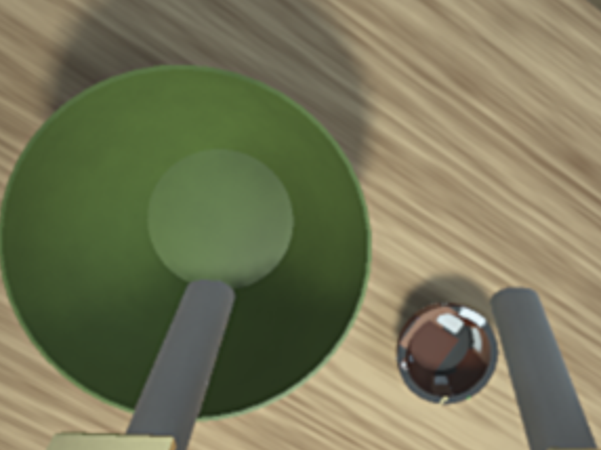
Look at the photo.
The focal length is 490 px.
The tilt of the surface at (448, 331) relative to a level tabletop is 0 deg.
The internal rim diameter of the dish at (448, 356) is 52 mm.
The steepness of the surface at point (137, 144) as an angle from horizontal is 59 deg.
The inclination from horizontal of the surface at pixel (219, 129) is 57 deg.
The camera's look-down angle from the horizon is 79 deg.
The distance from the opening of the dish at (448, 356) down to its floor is 20 mm.
